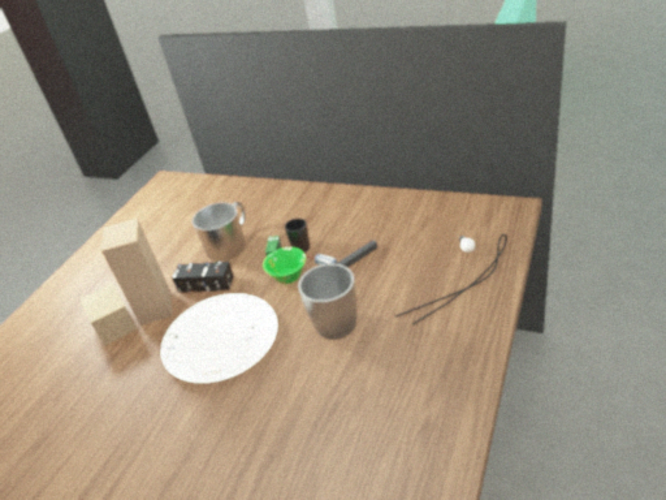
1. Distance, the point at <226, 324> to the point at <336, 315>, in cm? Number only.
23
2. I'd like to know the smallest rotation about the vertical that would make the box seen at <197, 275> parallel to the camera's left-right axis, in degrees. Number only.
7
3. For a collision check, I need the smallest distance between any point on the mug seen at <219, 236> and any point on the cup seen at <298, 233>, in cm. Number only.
10
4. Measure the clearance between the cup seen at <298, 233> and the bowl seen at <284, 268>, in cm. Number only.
2
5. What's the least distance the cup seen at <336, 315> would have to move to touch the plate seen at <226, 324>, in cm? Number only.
6
